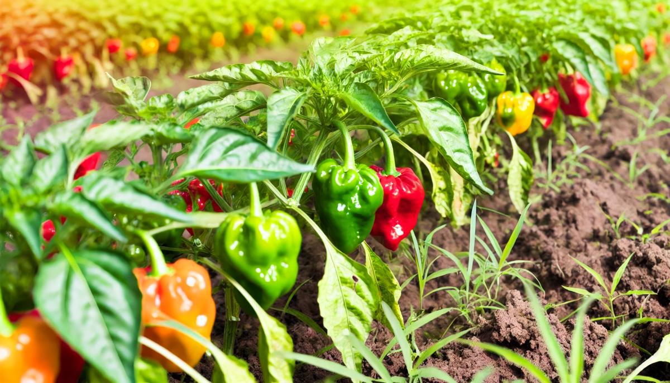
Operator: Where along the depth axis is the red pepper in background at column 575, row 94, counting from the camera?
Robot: 129.7 centimetres
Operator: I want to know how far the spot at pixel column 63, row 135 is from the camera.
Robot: 69.4 centimetres
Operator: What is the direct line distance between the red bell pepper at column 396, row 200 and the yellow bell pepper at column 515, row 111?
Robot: 34.6 centimetres
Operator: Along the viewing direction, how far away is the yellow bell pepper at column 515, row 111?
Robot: 115.4 centimetres
